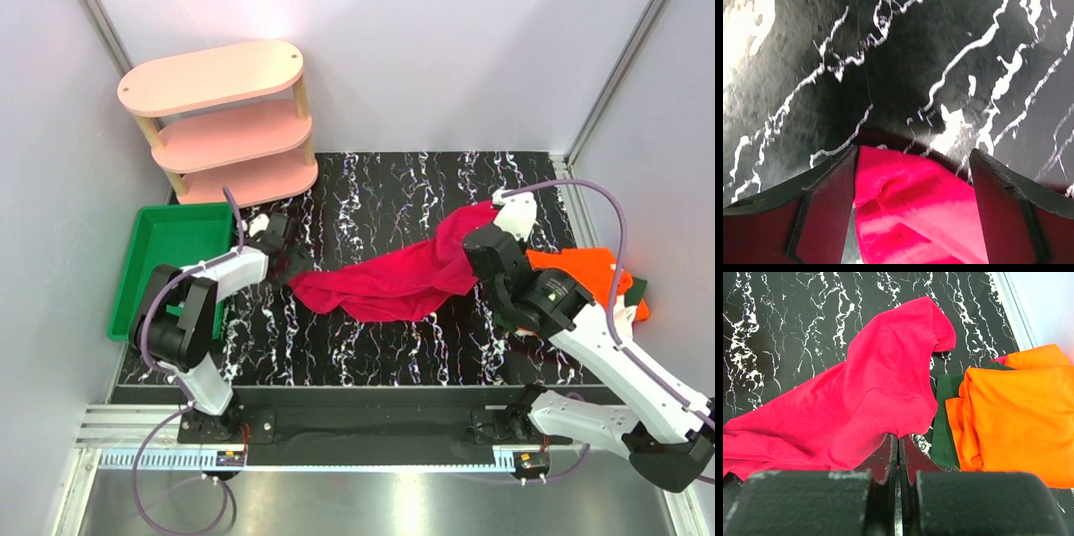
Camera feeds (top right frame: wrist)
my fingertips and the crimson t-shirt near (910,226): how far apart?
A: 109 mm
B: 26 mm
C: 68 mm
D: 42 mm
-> D
